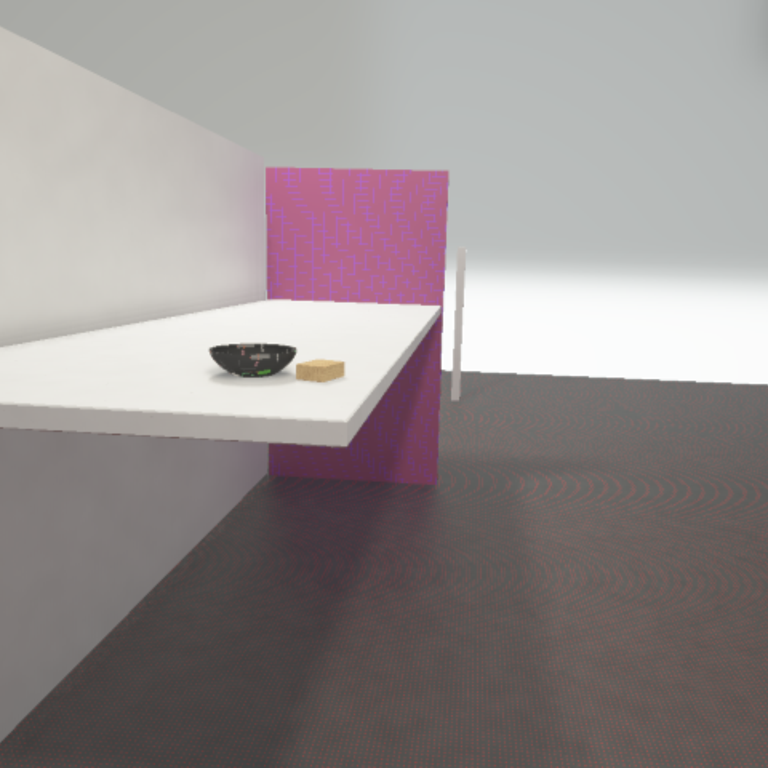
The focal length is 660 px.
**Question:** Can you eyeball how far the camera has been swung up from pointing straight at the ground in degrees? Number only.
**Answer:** 79

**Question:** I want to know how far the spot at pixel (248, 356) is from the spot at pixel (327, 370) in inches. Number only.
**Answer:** 4

